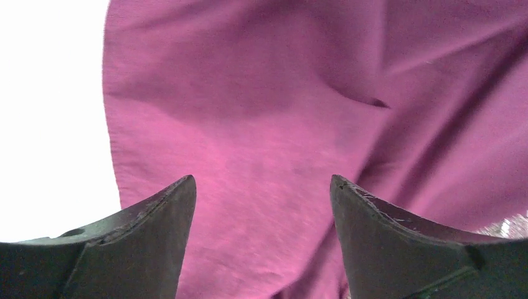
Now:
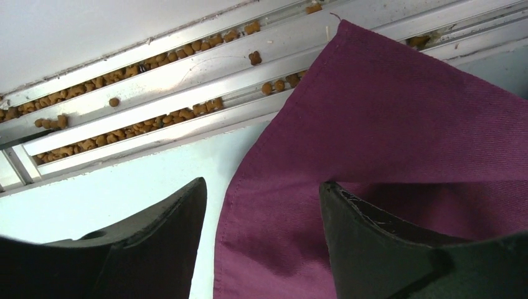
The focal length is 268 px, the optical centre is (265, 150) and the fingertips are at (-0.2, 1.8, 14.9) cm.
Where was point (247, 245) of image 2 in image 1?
[138, 94]
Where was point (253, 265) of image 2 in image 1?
[149, 115]
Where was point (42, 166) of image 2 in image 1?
out of view
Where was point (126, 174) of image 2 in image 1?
out of view
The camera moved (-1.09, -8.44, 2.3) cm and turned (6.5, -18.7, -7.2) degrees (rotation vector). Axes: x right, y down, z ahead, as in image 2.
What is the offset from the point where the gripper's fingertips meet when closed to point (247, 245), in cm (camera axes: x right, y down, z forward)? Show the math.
Match in image 1: (138, 94)
Lens distortion: small
Without the rotation = (138, 94) rotated by (-6.5, 18.7, 7.2) degrees = (240, 120)
Shift in y = 120 - 245 = -125 px
Pixels from centre = 120 - 150 = -30 px
Depth = (focal length · move down - pixels from centre · move ahead) / shift = (268 · (-8.44) - (-30) · 2.3) / (-125) = (-2261.92 - (-69)) / (-125) = -2192.92 / (-125) = 17.5 cm
Right of the camera = (x - centre x) · depth / focal length = (247 - 265) · 17.5 / 268 = -1.2 cm
Down from the camera = (y - centre y) · depth / focal length = (245 - 150) · 17.5 / 268 = 6.2 cm
Offset = (right, down, depth) - fingertips = (-1.2, 6.2, 17.5) - (-0.2, 1.8, 14.9) = (-1.0, 4.4, 2.6) cm
Is that point where the fingertips would close? no
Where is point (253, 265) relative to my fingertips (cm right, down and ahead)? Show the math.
Match in image 1: (149, 115)
Lens distortion: small
Without the rotation = (149, 115) rotated by (-6.5, 18.7, 7.2) degrees = (246, 140)
Shift in y = 140 - 265 = -125 px
Pixels from centre = 140 - 150 = -10 px
Depth = (focal length · move down - pixels from centre · move ahead) / shift = (268 · (-8.44) - (-10) · 2.3) / (-125) = (-2261.92 - (-23)) / (-125) = -2238.92 / (-125) = 17.9 cm
Right of the camera = (x - centre x) · depth / focal length = (253 - 265) · 17.9 / 268 = -0.8 cm
Down from the camera = (y - centre y) · depth / focal length = (265 - 150) · 17.9 / 268 = 7.7 cm
Offset = (right, down, depth) - fingertips = (-0.8, 7.7, 17.9) - (-0.2, 1.8, 14.9) = (-0.6, 5.9, 3.0) cm
Is that point where the fingertips would close? no
